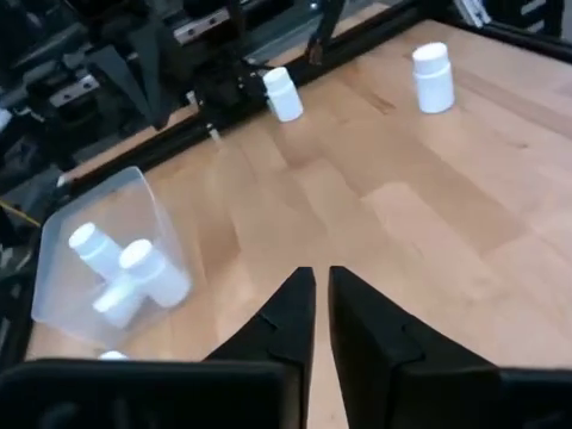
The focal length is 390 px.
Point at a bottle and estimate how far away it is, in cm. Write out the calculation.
Location: (431, 72)
Endpoints: (429, 43), (437, 112)
Size in the image = sqrt((437 - 429)^2 + (112 - 43)^2) = 69 px
True size: about 7.7 cm
Distance = focal length * true size / size in the image = 390 * 7.7 / 69 = 43.5 cm
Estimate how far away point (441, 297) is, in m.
0.299
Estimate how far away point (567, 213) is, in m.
0.303
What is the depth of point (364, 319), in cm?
7.2
